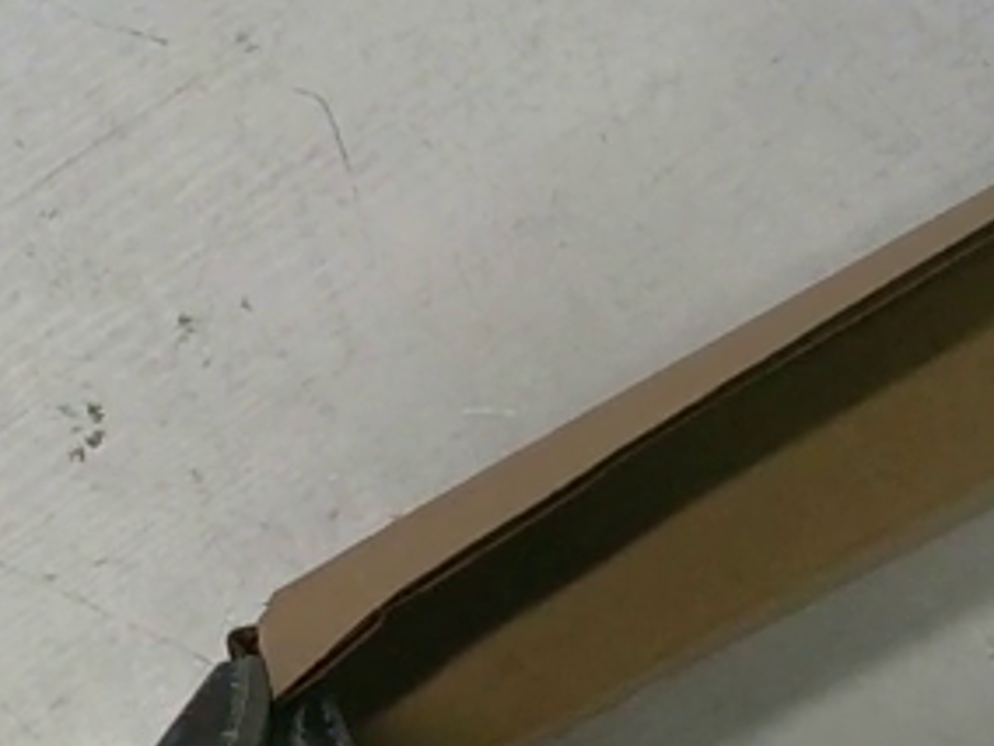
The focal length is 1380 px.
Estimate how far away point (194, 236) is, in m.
0.257
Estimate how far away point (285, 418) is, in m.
0.246
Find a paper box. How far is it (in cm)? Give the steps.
Position in the image: (855, 443)
Edge pixels: (838, 275), (971, 514)
Apparent size = √((971 - 838)² + (514 - 275)²) = 274 px
Real size ≈ 3.0 cm
Depth = focal length × real size / apparent size = 1380 × 3.0 / 274 = 15.1 cm
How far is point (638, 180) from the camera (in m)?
0.242
